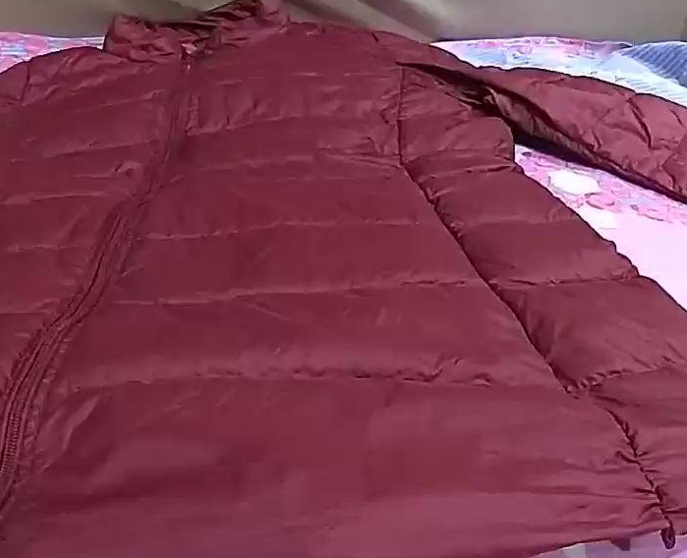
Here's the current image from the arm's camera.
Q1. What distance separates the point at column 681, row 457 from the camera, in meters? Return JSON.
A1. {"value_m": 0.144}

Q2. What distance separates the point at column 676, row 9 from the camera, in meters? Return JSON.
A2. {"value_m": 0.624}

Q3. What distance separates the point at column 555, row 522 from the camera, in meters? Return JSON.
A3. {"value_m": 0.125}

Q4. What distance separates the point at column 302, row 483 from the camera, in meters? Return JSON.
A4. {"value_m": 0.132}

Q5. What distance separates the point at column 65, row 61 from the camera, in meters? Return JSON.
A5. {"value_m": 0.575}

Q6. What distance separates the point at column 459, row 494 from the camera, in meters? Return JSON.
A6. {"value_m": 0.129}

